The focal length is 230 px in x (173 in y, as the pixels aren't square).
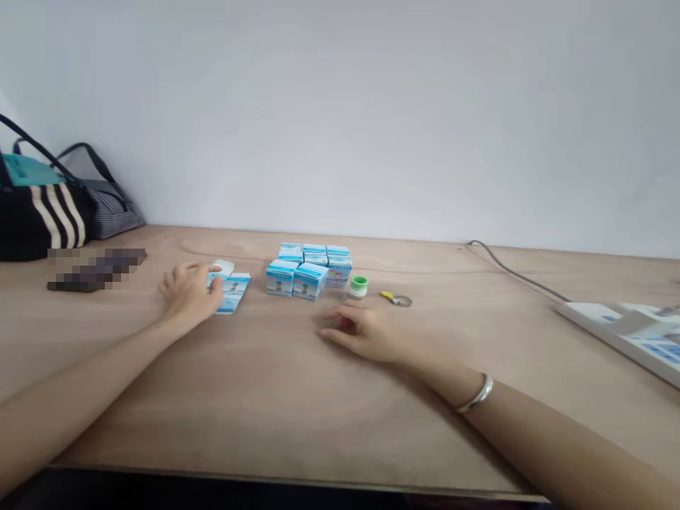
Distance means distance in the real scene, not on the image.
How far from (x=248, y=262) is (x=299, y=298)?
16.8 cm

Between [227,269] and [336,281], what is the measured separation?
8.86 inches

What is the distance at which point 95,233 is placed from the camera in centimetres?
44.8

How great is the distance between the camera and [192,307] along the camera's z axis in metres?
0.27

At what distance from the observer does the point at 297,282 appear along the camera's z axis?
380 millimetres

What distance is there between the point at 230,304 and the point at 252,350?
0.10 metres

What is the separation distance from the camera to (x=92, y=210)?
1.380ft

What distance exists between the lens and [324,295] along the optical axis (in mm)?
421

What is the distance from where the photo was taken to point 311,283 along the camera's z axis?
366 millimetres

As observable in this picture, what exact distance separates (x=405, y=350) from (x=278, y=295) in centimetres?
22.2

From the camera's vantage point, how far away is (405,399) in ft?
0.90

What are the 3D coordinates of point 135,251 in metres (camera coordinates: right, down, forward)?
(-0.452, -0.008, 0.425)

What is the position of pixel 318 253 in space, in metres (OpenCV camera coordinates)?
(-0.042, -0.004, 0.436)

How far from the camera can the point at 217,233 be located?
608 mm

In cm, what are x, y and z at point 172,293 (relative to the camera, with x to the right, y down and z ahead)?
(-23.1, 7.1, 27.8)

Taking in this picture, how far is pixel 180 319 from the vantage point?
0.25 meters

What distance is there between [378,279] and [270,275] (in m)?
0.23

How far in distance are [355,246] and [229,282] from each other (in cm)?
38.1
